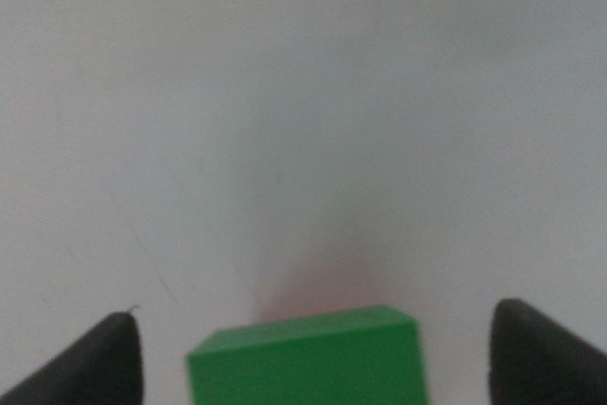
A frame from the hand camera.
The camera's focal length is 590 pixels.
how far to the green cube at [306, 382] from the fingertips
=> I'd put it at 0.8 centimetres.
